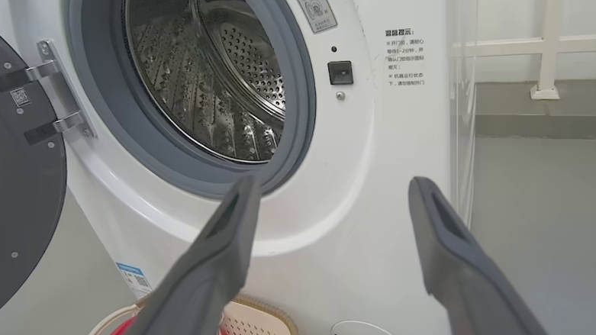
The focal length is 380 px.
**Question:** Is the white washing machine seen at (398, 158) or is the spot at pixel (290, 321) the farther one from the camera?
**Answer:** the spot at pixel (290, 321)

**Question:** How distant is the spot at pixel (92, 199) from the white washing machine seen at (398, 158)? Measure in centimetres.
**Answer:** 50.1 cm

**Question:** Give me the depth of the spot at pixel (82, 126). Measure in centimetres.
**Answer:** 53.8 cm

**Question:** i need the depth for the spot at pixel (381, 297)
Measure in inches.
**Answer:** 17.4 in

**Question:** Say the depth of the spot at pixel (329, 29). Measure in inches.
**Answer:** 12.2 in

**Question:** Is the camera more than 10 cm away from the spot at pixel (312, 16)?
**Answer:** yep

